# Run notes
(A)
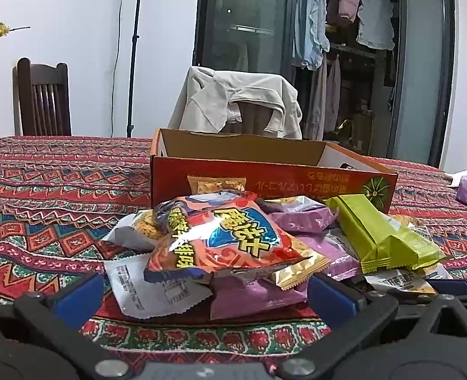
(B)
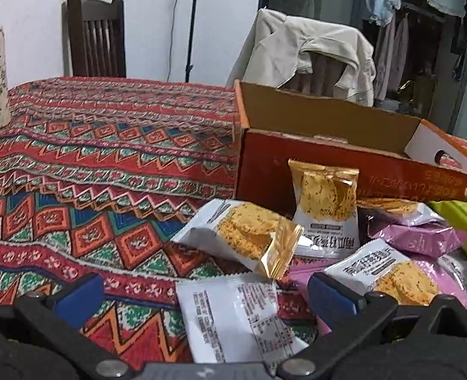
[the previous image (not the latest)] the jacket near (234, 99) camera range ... 1.33 m.
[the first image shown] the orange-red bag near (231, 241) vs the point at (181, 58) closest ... The orange-red bag near (231, 241).
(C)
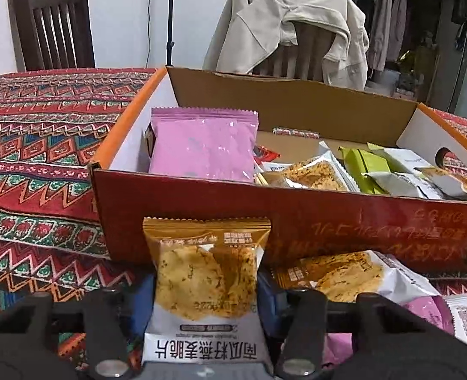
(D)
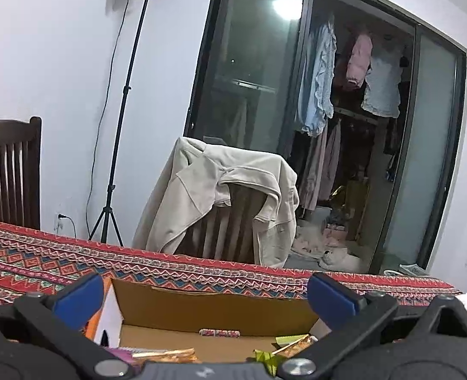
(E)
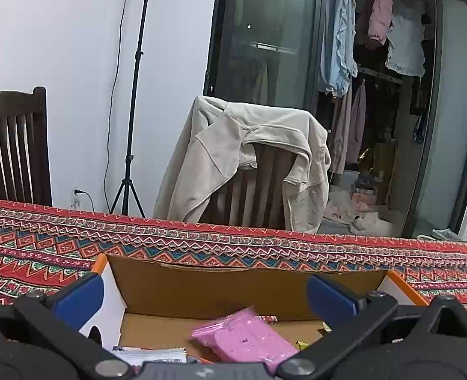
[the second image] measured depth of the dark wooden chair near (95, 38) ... 0.87 m.
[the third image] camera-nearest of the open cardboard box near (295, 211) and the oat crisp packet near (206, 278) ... The oat crisp packet.
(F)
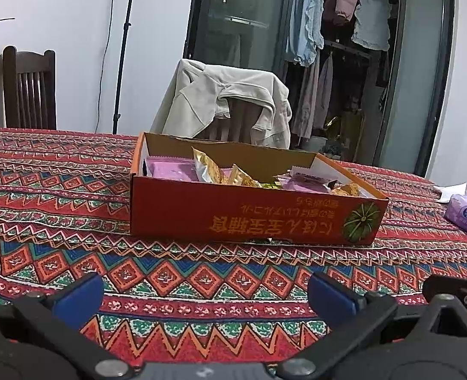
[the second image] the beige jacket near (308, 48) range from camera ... 1.14 m.
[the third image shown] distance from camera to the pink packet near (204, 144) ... 0.20 m.
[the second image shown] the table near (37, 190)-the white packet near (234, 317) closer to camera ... The white packet.
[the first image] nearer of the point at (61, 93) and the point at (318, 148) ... The point at (318, 148).
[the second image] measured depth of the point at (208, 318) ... 0.17 m.
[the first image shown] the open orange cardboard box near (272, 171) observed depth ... 0.36 m.
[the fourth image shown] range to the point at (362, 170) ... 3.95 m.
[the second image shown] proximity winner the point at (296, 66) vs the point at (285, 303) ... The point at (285, 303).
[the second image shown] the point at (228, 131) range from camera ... 0.45 m.
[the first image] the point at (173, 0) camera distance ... 1.76 m.
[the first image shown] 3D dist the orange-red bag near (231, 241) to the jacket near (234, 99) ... 1.20 m.
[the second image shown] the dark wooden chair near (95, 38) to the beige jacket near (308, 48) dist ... 0.78 m.
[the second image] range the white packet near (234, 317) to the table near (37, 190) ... 0.20 m.
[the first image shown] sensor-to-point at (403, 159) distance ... 2.61 m.
